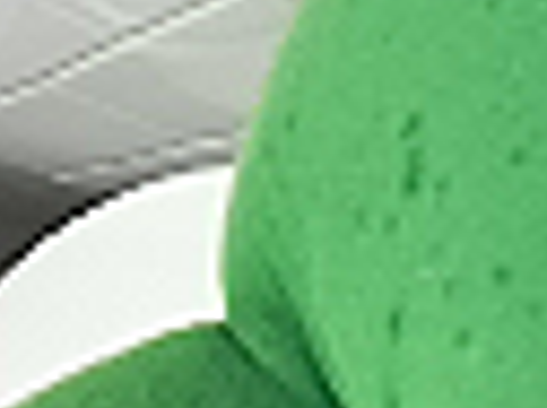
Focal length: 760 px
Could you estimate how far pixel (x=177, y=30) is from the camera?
0.253 m
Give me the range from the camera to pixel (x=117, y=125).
0.360 m
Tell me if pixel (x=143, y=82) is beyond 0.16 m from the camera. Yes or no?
Yes
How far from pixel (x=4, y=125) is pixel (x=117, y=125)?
0.069 m
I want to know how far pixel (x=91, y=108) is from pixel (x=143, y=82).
0.052 m
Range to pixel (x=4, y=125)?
0.394 m
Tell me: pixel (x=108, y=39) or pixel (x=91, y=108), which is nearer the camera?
Pixel (x=108, y=39)
